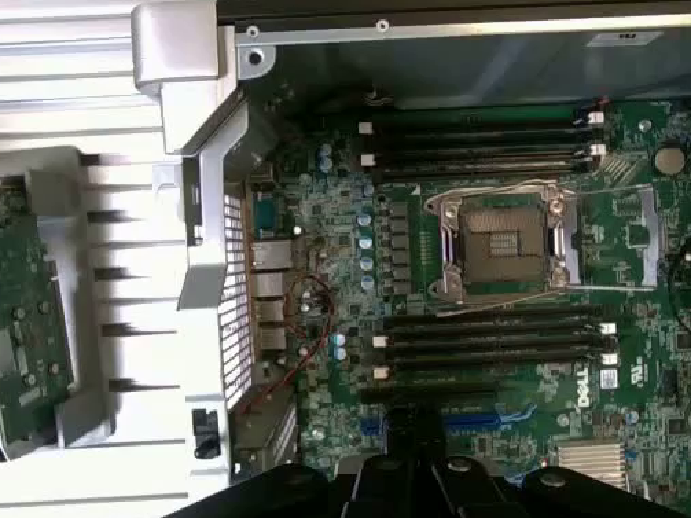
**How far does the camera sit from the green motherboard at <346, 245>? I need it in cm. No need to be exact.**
36 cm

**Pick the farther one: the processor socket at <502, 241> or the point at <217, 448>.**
The processor socket at <502, 241>

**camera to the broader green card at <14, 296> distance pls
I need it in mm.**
325 mm

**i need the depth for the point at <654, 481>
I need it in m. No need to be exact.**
0.35 m

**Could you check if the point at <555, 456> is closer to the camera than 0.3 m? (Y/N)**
N

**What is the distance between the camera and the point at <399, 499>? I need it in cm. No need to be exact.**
9 cm

